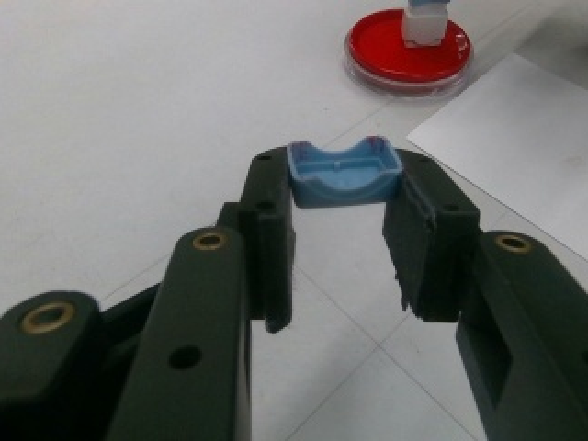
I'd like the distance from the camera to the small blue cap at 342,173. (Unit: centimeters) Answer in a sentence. The distance between the lens and the small blue cap at 342,173 is 8.5 centimetres.
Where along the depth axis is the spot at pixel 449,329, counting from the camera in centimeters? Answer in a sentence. Seen from the camera, the spot at pixel 449,329 lies at a depth of 15.7 centimetres.
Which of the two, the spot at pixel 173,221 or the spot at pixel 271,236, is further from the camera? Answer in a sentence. Of the spot at pixel 173,221 and the spot at pixel 271,236, the more remote from the camera is the spot at pixel 173,221.
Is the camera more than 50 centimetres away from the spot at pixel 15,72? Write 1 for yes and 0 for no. 0
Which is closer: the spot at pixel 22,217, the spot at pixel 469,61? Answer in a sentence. Looking at the spot at pixel 22,217 and the spot at pixel 469,61, the camera sits closer to the spot at pixel 22,217.
